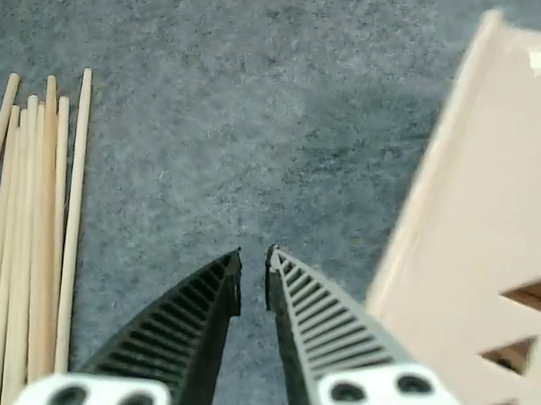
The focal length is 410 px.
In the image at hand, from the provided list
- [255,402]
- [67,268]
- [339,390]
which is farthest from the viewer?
[67,268]

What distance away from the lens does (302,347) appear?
90 millimetres

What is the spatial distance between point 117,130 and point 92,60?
5.6 centimetres

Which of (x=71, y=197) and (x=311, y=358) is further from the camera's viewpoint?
(x=71, y=197)

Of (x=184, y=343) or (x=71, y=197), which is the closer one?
(x=184, y=343)

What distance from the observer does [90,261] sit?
0.231 metres

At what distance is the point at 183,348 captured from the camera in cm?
9.0

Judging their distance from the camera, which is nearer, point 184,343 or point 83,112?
point 184,343

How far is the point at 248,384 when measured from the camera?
0.648ft

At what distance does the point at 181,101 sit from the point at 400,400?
21.0cm

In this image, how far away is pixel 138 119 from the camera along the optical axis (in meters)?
0.246

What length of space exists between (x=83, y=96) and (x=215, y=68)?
87 millimetres

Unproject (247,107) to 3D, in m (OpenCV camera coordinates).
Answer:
(-0.013, -0.055, 0.234)

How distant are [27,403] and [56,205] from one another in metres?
0.191

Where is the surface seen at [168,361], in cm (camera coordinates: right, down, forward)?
(-2.1, 3.3, 8.6)

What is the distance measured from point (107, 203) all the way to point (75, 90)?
0.082 m

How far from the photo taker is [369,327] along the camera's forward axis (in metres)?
0.093

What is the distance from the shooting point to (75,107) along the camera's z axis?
25.7cm

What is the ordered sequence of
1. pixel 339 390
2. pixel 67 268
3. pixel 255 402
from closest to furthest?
1. pixel 339 390
2. pixel 255 402
3. pixel 67 268

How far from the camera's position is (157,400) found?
0.236 ft

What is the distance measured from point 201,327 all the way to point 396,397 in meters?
0.046

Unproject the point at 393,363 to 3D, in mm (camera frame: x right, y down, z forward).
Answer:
(24, 32, 82)

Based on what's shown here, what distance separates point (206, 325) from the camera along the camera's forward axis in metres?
0.098
